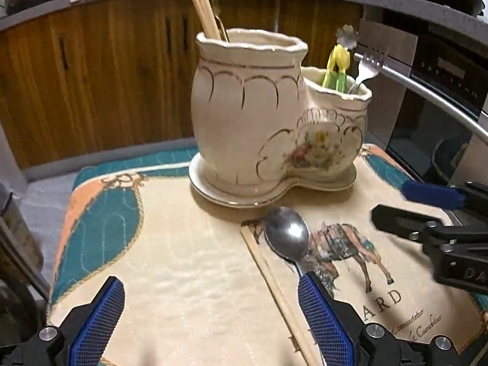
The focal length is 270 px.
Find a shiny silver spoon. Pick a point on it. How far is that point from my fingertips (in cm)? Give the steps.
Where the fingertips would meet: pixel (212, 278), depth ~ 13.1 cm
Shiny silver spoon: pixel (287, 234), depth ~ 21.5 cm
Forward = object depth - fingertip depth = 21.5 - 13.1 = 8.4 cm
Right of the fingertips ~ 6.3 cm
Down from the fingertips ~ -1.4 cm
Total distance = sqrt(forward**2 + right**2 + down**2) = sqrt(8.4**2 + 6.3**2 + (-1.4)**2) = 10.6 cm
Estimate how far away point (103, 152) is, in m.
1.10
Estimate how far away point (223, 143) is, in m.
0.20
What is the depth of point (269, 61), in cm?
14.9
